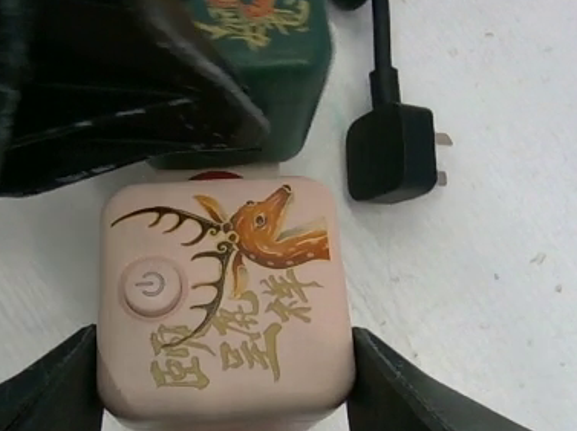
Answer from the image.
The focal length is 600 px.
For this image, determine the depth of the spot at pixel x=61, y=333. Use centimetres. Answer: 23
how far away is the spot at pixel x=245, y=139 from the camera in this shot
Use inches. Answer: 7
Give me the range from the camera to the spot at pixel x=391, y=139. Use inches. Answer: 9
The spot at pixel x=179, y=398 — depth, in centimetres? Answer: 12
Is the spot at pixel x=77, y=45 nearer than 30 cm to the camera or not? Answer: Yes.
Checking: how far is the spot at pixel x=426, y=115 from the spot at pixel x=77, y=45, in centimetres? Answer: 15
